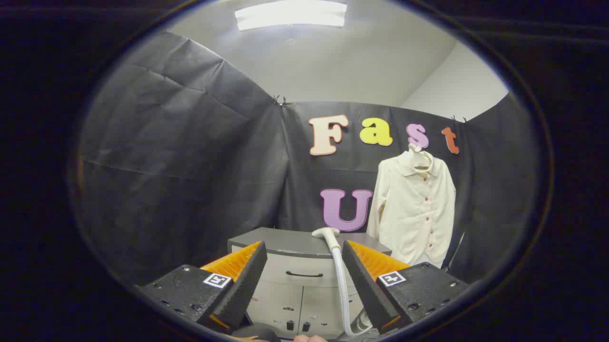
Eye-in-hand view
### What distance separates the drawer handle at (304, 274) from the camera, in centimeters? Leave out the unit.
36.5

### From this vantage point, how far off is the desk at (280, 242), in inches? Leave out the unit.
18.8

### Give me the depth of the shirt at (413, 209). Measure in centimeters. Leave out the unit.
51.7

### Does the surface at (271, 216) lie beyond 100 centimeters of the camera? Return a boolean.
false

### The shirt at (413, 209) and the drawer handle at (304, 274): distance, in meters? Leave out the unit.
0.493

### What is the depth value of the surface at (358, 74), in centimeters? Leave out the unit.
175.1

